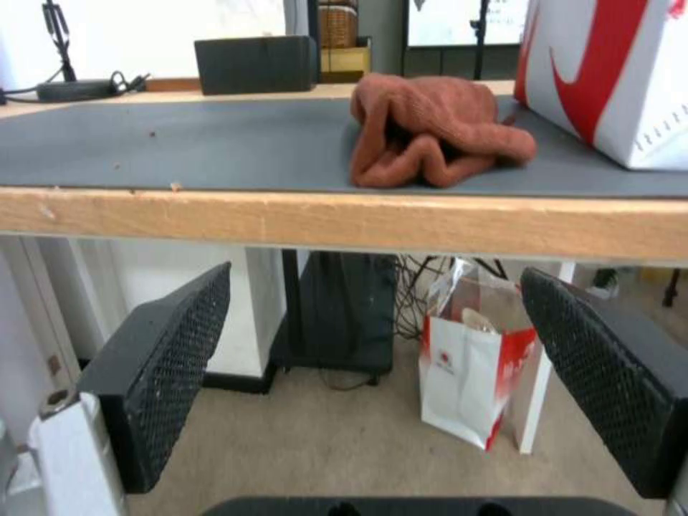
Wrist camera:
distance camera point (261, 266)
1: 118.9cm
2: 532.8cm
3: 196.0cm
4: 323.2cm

1: 118.9cm

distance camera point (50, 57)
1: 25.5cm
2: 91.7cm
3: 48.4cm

2: 91.7cm

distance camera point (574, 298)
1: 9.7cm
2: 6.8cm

1: 9.7cm

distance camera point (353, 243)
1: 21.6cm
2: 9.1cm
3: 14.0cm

1: 21.6cm

